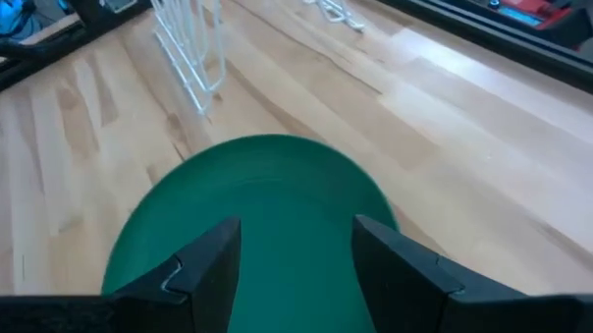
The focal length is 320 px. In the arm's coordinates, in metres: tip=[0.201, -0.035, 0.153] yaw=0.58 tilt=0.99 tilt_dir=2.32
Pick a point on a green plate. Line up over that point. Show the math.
Green plate: at (260, 216)
Where the gripper would land: (346, 318)
Gap right in the image: about -0.070 m
Gap up in the image: about 0.094 m
Image right, in the arm's axes = (cos(yaw), sin(yaw)) = (cos(0.58), sin(0.58)) = (0.836, 0.548)
Image up, in the arm's axes = (-sin(yaw), cos(yaw)) = (-0.548, 0.836)
Move = gap right * image right + gap up * image up = -0.070 * (0.836, 0.548) + 0.094 * (-0.548, 0.836) = (-0.110, 0.040) m
Goal = tip + move = (0.201, -0.035) + (-0.110, 0.040) = (0.091, 0.005) m
Distance to move = sqrt((-0.110)^2 + 0.040^2) = 0.117 m
Lined up before the move (within 0.02 m)? 0.117 >= 0.02, so no
